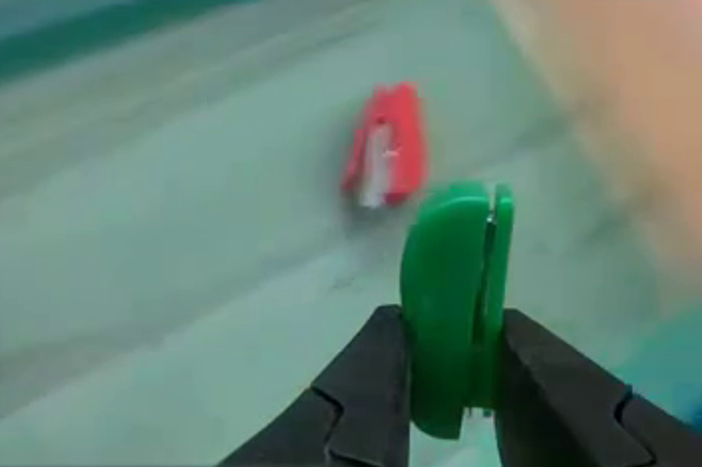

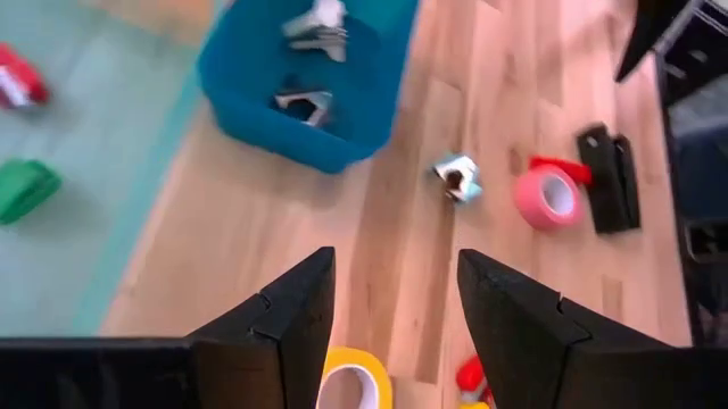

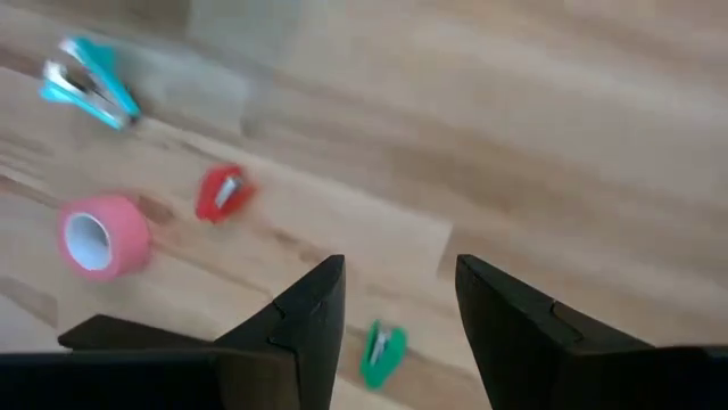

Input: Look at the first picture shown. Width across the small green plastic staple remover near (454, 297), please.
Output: 0.6 inches
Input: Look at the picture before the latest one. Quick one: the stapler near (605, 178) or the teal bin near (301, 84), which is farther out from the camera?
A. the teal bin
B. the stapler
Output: B
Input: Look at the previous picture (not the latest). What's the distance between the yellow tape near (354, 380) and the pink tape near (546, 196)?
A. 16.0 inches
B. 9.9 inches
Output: B
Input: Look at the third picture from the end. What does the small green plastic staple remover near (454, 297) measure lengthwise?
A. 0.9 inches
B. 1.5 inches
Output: B
